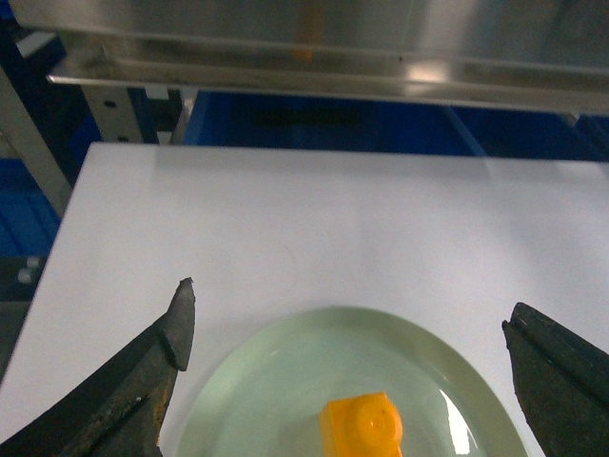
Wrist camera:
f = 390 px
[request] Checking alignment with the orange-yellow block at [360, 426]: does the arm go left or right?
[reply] Measured against the claw, the orange-yellow block at [360, 426] lies right.
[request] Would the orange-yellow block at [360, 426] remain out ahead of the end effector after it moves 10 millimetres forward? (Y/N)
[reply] Y.
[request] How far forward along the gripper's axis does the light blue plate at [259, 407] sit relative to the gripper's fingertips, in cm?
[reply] The axial distance from the jaws to the light blue plate at [259, 407] is 6.0 centimetres.
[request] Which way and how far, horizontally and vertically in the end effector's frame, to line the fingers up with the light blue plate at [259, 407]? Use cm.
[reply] The sideways and vertical offset from the gripper's axis to the light blue plate at [259, 407] is 3.7 centimetres left and 11.9 centimetres down.
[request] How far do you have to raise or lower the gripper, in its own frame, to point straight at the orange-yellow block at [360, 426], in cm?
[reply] The up/down move of the end effector in its own frame that lines it up with the orange-yellow block at [360, 426] is 8.1 centimetres down.
